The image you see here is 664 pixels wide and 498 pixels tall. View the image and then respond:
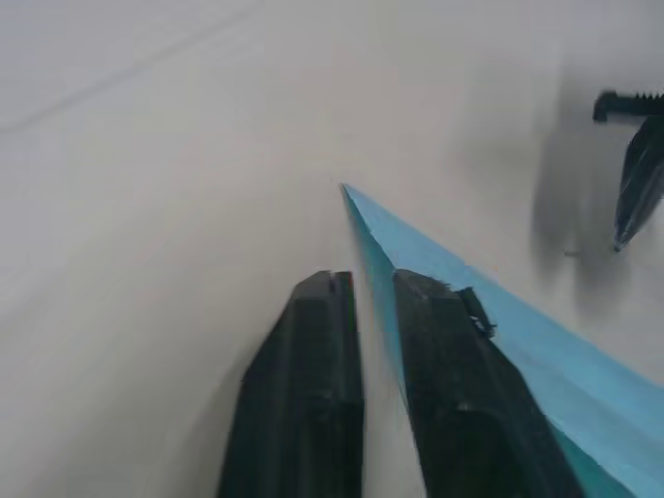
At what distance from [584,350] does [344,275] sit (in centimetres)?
11.5

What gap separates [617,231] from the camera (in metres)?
0.15

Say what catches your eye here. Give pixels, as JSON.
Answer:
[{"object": "paper", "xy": [498, 323]}]

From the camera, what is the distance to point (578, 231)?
0.18m

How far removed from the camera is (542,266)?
169 mm

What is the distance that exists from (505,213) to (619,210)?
0.04 meters

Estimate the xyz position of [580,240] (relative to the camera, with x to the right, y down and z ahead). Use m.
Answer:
(0.111, -0.004, 0.181)

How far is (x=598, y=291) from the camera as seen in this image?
0.17 meters

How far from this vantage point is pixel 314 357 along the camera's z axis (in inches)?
2.55

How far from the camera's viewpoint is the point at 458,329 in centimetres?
6.9

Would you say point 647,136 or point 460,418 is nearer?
point 460,418

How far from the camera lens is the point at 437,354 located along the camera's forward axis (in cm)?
6.6

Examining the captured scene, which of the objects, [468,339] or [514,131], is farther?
[514,131]

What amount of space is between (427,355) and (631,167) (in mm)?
149

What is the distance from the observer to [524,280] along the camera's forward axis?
0.16 metres

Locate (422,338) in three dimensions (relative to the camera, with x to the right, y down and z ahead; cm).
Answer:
(1.5, 1.6, 7.0)

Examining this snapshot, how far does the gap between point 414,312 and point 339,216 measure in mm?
75
